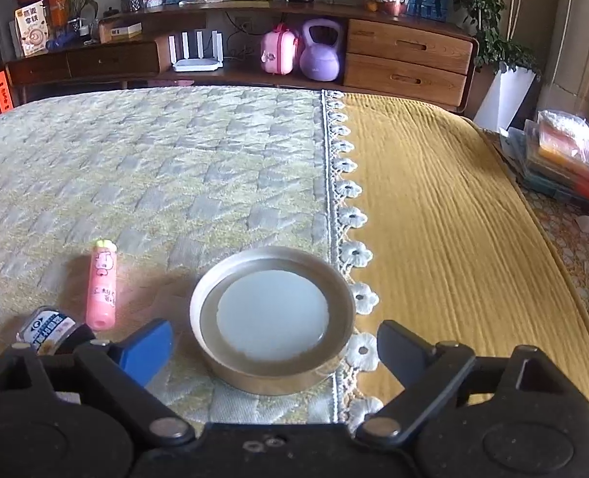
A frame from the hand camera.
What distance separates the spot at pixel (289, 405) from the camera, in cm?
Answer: 14.9
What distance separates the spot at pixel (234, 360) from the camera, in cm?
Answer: 14.3
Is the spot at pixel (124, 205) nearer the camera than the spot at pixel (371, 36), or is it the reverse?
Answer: spot at pixel (124, 205)
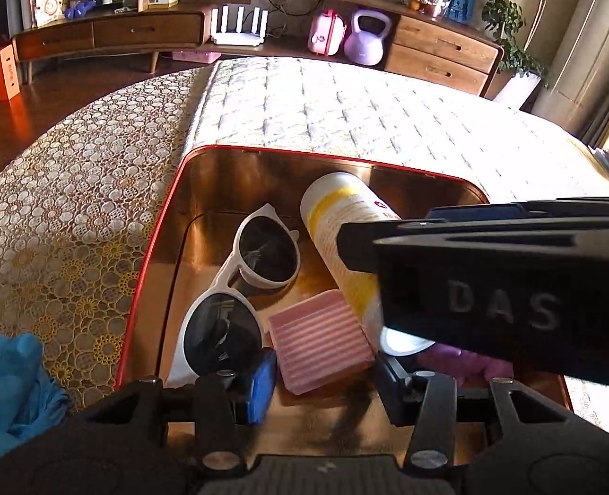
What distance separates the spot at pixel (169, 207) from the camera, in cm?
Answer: 15.3
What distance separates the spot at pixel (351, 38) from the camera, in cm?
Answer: 137.4
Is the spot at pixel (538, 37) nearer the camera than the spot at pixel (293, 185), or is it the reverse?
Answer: spot at pixel (293, 185)
